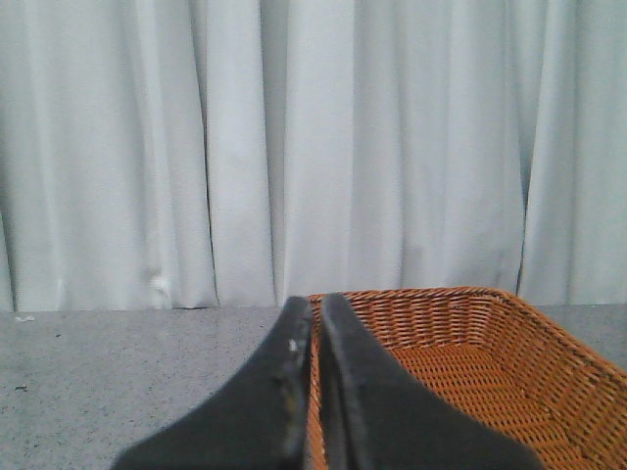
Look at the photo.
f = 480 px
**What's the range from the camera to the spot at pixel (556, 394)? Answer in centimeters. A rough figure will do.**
Roughly 41 centimeters

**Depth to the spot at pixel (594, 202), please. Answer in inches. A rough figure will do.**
Roughly 28 inches

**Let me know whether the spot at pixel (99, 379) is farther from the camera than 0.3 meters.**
Yes

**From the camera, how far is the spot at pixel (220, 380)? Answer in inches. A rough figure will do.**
Roughly 19 inches

